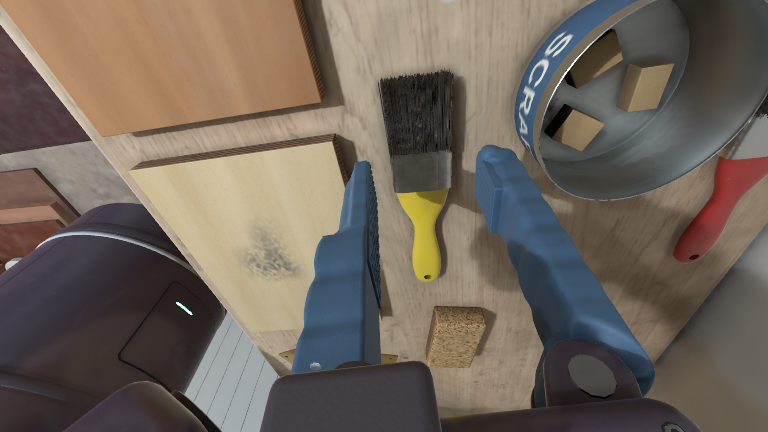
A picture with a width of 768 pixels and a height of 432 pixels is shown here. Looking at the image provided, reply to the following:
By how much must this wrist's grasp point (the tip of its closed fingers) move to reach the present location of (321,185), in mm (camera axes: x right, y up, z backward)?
(-48, 4, -54)

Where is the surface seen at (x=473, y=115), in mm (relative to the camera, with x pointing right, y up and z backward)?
(71, 80, -235)

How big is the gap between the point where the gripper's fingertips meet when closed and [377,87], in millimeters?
78

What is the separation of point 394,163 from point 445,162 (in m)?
0.042

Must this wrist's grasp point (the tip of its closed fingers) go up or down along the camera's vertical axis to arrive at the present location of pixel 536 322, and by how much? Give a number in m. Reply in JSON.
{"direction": "down", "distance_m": 0.065}

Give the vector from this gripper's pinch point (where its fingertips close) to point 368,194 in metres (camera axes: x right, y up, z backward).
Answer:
(-0.002, -0.011, 0.042)

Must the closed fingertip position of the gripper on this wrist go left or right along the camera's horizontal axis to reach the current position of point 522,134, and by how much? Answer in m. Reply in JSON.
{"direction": "right", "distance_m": 0.108}

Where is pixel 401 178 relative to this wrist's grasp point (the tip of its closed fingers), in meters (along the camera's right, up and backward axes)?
(0.022, 0.009, -0.051)

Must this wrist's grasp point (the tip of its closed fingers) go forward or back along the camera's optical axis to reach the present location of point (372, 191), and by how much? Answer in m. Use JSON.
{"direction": "back", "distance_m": 0.027}

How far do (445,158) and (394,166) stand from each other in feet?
0.139

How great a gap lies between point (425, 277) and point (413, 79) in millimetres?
210

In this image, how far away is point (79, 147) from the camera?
1.215 m

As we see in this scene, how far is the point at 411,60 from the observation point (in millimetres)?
212

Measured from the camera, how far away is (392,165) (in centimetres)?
24.7

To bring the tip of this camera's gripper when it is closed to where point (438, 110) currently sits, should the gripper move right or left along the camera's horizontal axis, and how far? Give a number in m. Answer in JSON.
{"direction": "right", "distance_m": 0.047}

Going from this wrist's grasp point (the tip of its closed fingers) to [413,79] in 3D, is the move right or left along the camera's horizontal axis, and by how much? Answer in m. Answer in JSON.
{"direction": "right", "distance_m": 0.028}

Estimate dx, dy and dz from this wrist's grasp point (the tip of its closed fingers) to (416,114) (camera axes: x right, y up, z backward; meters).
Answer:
(0.031, 0.054, -0.020)

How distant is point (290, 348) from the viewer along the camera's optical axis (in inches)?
18.04

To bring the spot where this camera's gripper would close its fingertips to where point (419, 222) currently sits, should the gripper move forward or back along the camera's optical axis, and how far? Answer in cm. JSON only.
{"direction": "forward", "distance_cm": 8.2}

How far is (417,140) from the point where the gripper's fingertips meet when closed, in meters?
0.058
